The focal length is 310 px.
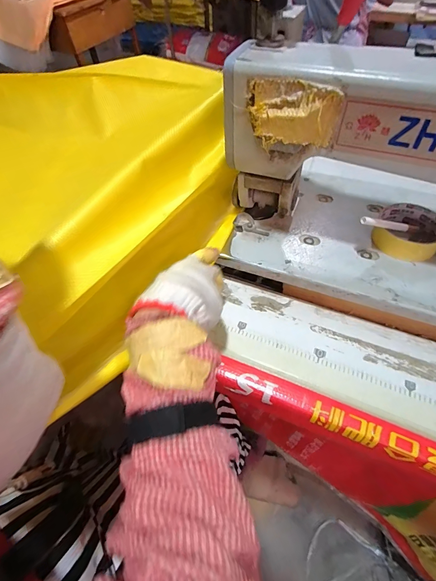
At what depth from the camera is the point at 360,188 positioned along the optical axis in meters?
0.486

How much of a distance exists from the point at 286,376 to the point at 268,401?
0.034 metres

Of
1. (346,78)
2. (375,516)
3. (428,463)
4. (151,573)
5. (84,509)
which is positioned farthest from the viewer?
(375,516)

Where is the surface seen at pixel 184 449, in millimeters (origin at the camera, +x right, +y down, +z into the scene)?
(-22, 107, 208)

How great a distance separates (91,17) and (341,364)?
2.035 m

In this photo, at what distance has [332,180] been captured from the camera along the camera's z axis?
19.67 inches

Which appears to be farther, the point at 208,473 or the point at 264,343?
the point at 264,343

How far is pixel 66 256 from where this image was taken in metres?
0.266

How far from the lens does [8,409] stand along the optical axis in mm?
146

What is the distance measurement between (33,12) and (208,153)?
181.5 centimetres

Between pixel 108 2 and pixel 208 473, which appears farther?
pixel 108 2

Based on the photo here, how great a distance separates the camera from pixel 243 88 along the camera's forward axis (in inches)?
11.58

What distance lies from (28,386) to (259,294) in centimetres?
31.3

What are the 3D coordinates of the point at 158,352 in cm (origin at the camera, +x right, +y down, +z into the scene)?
(-4.6, 4.8, 24.1)

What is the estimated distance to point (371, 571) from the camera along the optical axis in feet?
2.641

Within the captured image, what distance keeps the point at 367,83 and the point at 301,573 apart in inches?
42.28

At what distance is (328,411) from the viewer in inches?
12.83

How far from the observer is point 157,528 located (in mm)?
181

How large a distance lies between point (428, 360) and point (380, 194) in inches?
10.28

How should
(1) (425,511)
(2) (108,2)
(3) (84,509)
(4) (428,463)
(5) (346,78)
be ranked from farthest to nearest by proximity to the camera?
(2) (108,2), (1) (425,511), (3) (84,509), (4) (428,463), (5) (346,78)

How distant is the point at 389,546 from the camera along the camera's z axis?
2.614ft

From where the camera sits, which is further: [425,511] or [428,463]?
[425,511]

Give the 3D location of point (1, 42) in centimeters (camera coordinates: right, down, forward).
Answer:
(-105.6, -121.1, 146.2)
